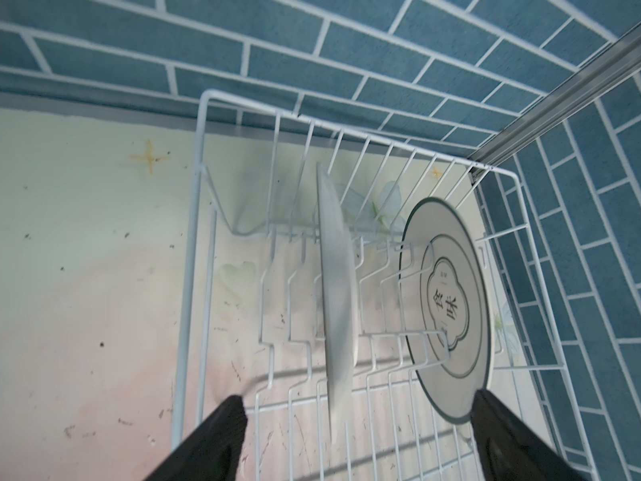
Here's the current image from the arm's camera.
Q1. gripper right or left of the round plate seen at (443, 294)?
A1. Left

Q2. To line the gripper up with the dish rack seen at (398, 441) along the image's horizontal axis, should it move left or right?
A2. Right

